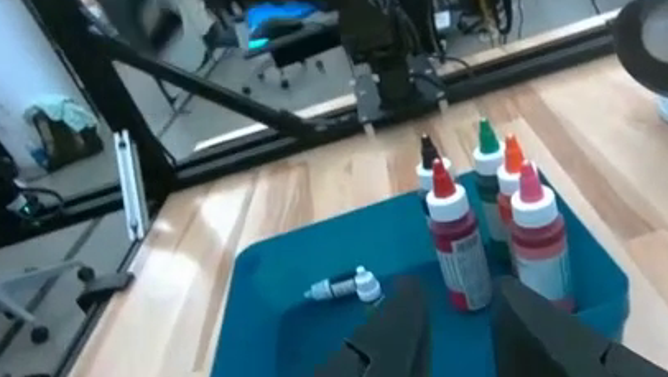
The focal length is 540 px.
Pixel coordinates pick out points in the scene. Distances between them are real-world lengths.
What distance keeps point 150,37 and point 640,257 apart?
1.163ft

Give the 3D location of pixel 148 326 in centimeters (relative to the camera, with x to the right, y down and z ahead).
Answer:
(-17.5, 13.3, 53.6)

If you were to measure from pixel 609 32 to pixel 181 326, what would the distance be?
673mm

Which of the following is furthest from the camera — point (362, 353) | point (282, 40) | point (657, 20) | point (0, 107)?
point (0, 107)

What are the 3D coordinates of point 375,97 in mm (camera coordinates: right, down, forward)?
(62, -130, 771)

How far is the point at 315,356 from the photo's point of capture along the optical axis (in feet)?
1.362

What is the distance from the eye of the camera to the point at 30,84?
407.6 centimetres

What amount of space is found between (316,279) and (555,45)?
1.746 feet

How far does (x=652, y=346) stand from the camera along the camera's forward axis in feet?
1.010

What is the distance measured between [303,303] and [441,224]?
0.568ft

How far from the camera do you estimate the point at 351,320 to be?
43.4cm

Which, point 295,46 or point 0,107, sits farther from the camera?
point 0,107

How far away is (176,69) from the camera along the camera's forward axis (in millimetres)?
738

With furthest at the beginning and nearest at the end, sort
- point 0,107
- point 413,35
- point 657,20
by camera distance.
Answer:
point 0,107, point 413,35, point 657,20

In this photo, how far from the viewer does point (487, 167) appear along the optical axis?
380 millimetres

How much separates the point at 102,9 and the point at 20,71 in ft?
14.310

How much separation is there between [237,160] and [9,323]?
224.3 cm

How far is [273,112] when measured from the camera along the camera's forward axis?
2.575 ft

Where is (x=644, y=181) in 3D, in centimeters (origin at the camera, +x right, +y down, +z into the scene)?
(27.7, -0.6, 44.4)

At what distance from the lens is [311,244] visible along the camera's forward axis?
454mm

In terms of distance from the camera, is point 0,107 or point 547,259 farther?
point 0,107

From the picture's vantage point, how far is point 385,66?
727 mm

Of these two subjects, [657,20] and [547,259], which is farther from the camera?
[657,20]
